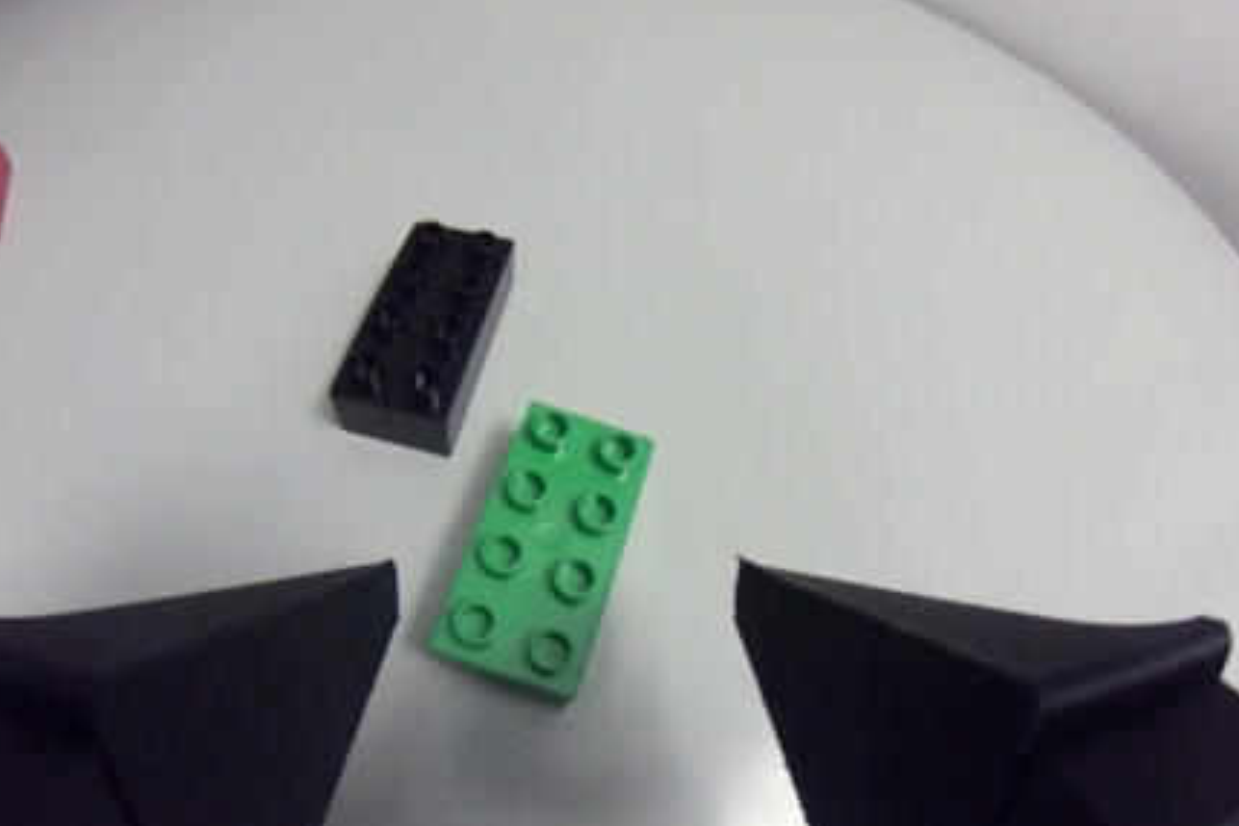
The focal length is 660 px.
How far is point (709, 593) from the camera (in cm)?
15.5
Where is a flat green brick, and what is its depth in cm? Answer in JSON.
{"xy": [547, 550], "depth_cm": 13.7}
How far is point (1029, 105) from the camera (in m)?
0.34
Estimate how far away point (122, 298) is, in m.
0.18
